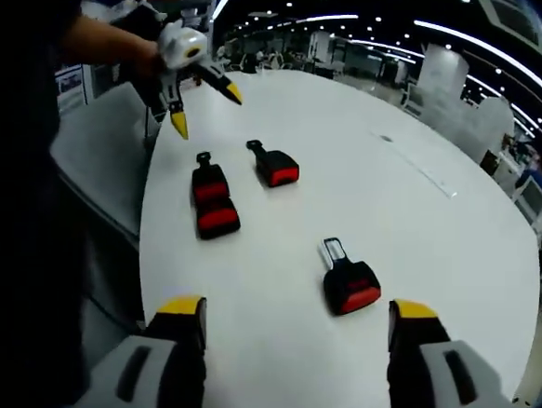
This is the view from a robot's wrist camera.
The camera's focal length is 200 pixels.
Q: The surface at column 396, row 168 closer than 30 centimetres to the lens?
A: No.
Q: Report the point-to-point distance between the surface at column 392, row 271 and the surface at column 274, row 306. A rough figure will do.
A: 15 centimetres.
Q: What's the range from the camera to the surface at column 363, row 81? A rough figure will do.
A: 378 centimetres.
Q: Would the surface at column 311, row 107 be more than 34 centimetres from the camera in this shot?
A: Yes.
